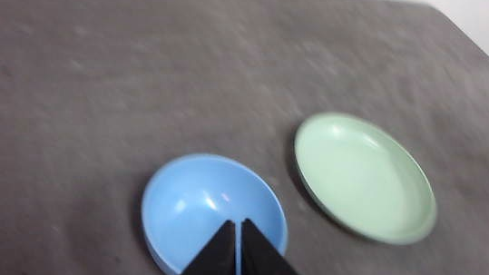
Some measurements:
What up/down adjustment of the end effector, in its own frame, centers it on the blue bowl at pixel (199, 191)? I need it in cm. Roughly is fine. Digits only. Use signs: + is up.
-13
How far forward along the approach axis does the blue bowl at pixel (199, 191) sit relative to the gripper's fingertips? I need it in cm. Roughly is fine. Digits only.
27
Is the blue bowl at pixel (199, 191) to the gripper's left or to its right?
left
